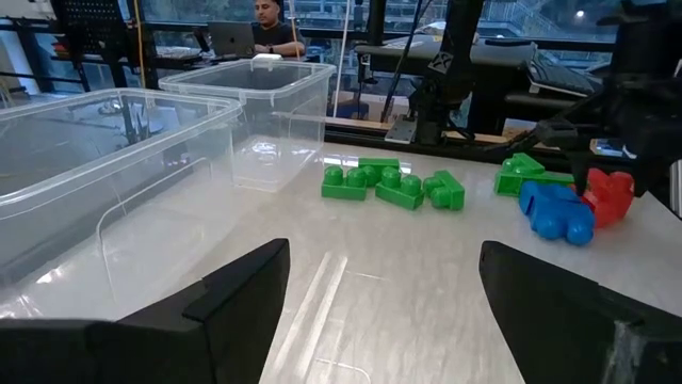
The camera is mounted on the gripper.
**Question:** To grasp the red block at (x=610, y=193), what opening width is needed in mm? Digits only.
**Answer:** 59

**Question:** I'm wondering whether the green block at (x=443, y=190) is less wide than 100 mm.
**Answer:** yes

